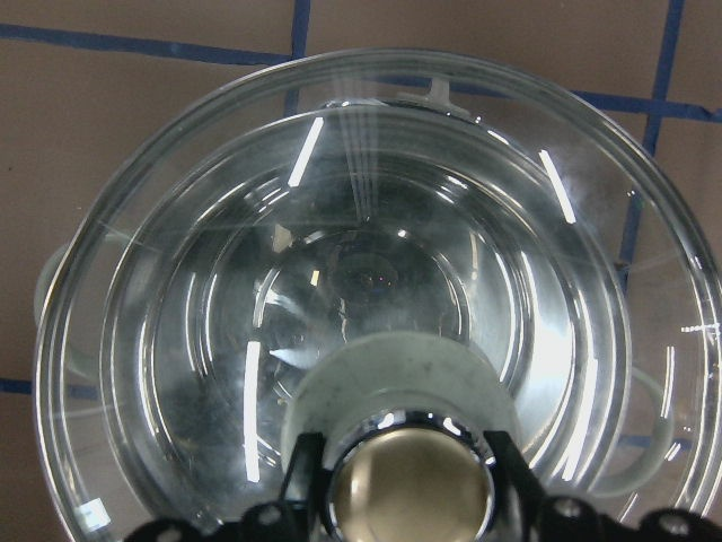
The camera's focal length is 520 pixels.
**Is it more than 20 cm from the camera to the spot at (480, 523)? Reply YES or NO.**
NO

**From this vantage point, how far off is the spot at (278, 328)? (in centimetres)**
27.1 cm

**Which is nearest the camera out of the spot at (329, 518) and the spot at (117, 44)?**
the spot at (329, 518)

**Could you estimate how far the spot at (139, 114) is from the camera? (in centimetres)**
34.0 cm

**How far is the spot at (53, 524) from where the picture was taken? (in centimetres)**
38.6 cm

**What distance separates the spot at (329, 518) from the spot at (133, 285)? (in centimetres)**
12.1 cm

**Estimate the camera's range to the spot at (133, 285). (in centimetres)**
20.0 cm

